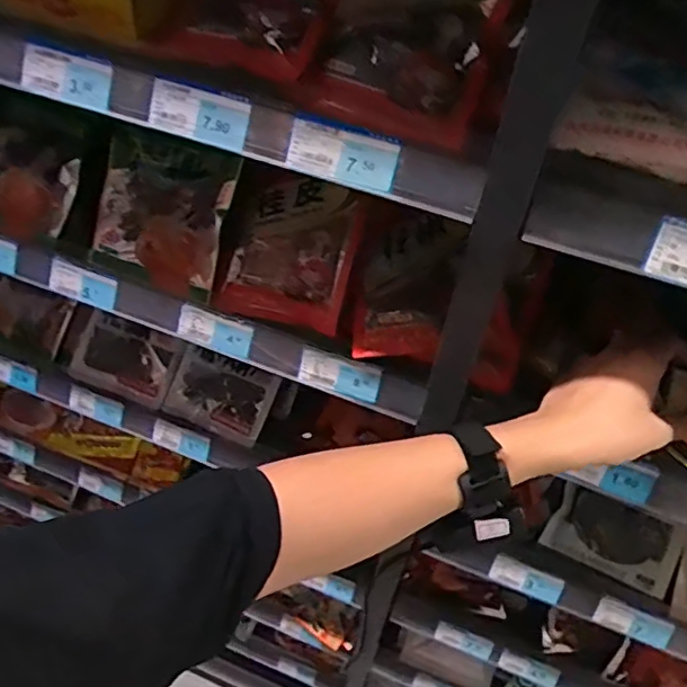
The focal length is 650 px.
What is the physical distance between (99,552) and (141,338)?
487mm

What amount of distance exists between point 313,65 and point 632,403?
329 mm

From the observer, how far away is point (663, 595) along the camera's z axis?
0.67m

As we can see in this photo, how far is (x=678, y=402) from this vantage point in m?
0.54

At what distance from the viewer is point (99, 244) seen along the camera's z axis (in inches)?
24.23

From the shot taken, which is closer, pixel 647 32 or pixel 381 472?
pixel 381 472

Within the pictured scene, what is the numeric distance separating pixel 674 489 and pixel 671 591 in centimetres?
20.6

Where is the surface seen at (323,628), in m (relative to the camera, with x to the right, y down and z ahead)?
(-0.031, 0.456, 1.032)

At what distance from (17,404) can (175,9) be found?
0.68 m

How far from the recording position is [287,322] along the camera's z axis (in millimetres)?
607

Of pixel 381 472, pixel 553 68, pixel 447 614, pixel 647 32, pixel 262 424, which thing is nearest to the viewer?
pixel 553 68

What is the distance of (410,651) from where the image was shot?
1.02m

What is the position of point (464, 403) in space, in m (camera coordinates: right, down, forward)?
(0.109, 0.054, 0.580)

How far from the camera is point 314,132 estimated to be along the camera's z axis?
0.44 meters

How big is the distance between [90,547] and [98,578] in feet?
0.07

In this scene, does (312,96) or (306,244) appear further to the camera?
(306,244)

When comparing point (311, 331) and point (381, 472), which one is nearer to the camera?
point (381, 472)

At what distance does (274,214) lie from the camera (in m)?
0.61

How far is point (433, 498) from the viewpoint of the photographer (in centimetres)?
44.1

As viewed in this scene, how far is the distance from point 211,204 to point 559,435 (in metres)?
0.36

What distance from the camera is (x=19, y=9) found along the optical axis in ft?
1.49

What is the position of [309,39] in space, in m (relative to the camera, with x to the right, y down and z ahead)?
(-0.023, -0.206, 0.438)

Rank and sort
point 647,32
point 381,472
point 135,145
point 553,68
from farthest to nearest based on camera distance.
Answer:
point 135,145
point 647,32
point 381,472
point 553,68
